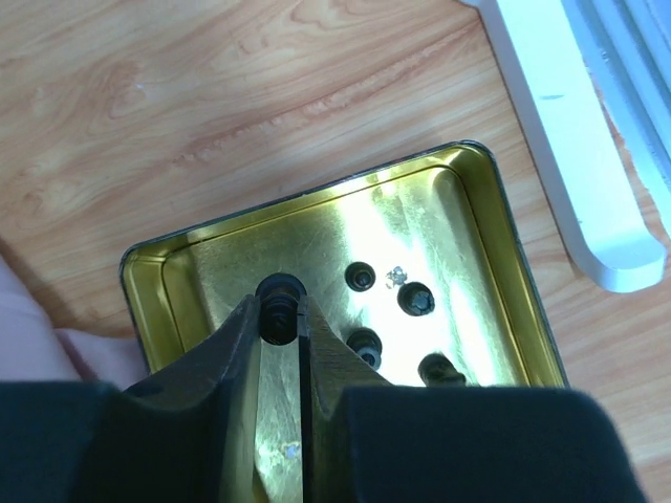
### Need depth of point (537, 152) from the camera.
Roughly 9.4 inches.

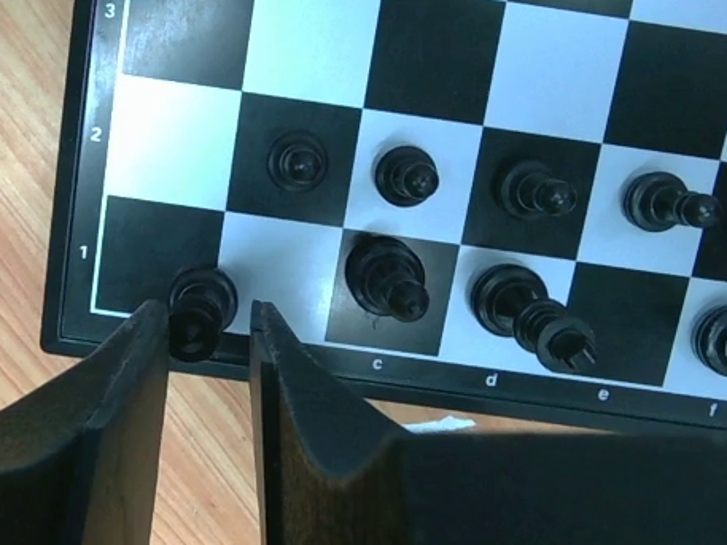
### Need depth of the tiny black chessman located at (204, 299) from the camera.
Roughly 6.6 inches.

